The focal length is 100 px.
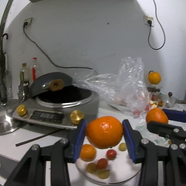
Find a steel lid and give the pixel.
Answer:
(2, 122)

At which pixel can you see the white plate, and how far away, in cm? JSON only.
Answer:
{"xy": [121, 173], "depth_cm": 17.0}

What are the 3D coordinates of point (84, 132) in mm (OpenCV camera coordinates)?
(-10, 43, 104)

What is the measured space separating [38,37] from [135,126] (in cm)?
86.8

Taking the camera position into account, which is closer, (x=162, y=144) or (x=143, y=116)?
(x=162, y=144)

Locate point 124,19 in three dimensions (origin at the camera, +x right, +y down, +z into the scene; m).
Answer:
(0.218, -0.556, 0.587)

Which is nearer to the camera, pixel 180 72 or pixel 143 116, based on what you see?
pixel 143 116

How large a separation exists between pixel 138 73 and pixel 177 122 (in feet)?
0.985

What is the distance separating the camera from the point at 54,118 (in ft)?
0.955

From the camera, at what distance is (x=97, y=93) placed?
0.476 metres

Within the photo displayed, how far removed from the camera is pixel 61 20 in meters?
0.591

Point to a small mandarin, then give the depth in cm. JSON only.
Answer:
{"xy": [88, 152], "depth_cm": 20.1}

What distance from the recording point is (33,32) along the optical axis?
604 mm

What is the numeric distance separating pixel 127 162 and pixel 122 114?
0.271 meters

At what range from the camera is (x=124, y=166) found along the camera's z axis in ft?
0.616

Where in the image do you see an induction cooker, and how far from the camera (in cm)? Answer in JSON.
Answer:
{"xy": [58, 112], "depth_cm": 31.7}

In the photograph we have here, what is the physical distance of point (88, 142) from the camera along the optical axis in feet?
0.872

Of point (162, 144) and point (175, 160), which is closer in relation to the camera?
point (175, 160)

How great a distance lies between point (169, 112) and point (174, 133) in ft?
0.204

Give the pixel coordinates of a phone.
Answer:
(4, 166)

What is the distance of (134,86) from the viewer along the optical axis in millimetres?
430

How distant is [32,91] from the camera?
43.1 cm
